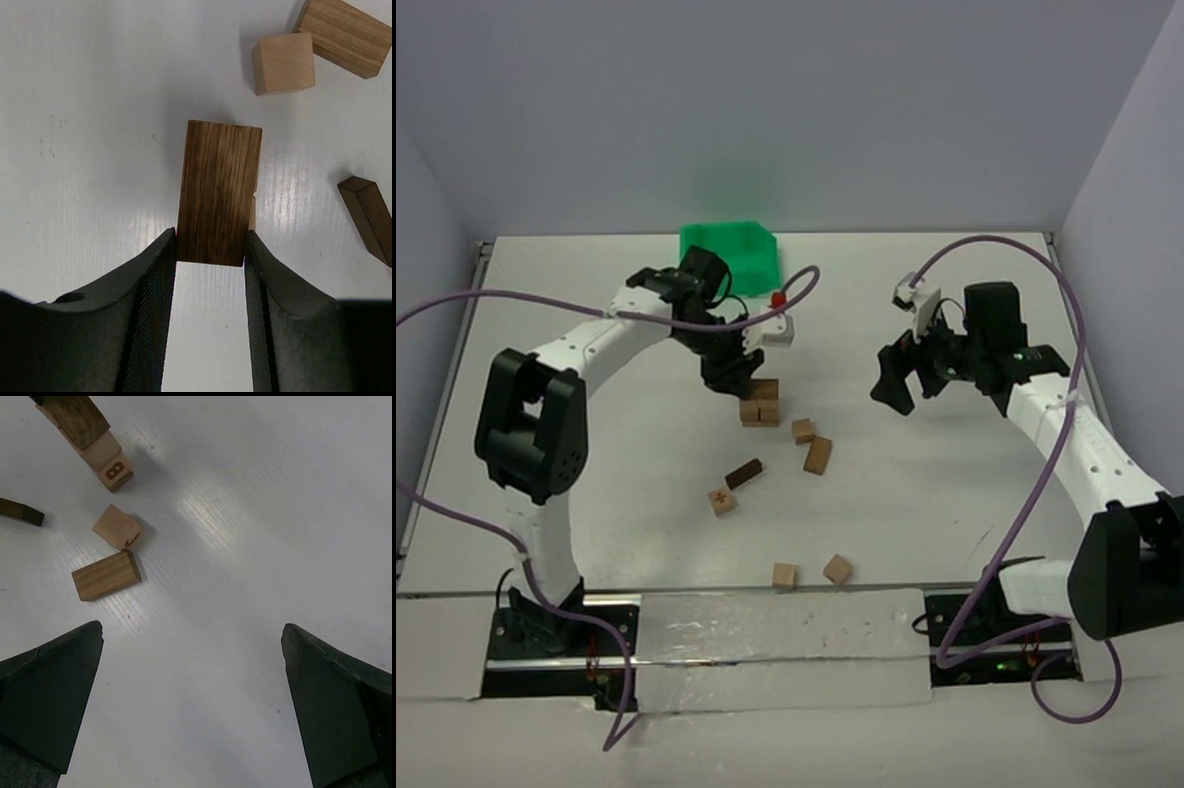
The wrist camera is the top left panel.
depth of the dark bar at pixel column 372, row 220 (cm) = 21.1
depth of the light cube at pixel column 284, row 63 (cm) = 18.6
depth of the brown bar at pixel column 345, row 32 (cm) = 20.0
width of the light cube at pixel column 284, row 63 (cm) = 3.5
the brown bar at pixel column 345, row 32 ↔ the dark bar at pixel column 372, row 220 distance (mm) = 117
